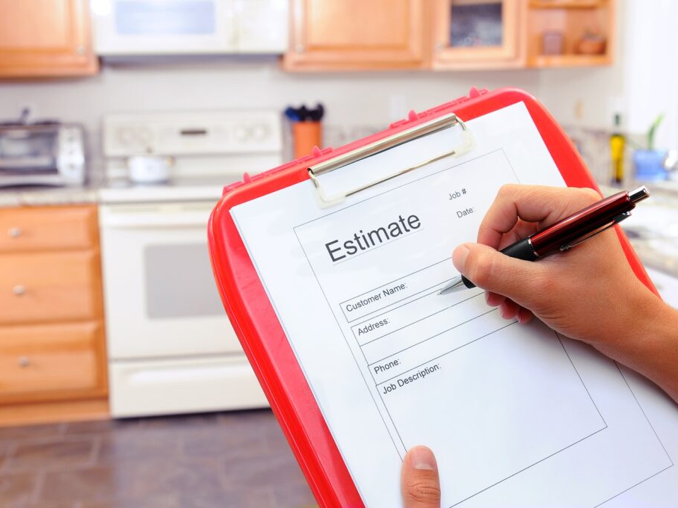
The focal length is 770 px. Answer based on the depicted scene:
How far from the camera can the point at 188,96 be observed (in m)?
3.48

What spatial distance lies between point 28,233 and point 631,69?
7.65 ft

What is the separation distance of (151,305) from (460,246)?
8.29 feet

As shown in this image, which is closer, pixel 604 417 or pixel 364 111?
pixel 604 417

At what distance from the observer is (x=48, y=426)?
9.82 feet

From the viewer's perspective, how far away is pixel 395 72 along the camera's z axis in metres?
3.59

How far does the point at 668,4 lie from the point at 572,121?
0.67 meters

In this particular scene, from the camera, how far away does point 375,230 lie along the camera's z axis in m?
0.57

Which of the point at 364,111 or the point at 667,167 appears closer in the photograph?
the point at 667,167

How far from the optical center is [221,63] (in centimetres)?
346

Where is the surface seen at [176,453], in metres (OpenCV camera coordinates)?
(-0.58, 0.71, 2.75)

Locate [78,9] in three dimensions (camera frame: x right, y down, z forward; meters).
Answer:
(-1.02, -0.96, 3.03)

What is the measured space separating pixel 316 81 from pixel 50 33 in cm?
115

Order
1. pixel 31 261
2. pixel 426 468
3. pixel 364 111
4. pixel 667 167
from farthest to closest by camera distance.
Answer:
pixel 364 111 > pixel 31 261 > pixel 667 167 > pixel 426 468

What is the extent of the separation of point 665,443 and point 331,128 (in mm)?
3107

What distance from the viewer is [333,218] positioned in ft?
1.87

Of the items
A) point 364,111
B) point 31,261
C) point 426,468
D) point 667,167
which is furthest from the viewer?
point 364,111

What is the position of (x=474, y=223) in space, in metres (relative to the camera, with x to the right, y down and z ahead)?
(0.10, -0.02, 0.59)

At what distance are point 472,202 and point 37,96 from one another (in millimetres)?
3205

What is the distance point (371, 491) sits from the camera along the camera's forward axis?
534 millimetres

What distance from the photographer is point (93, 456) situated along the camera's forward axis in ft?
8.97

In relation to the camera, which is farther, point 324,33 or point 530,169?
point 324,33

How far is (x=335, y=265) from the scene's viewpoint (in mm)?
561
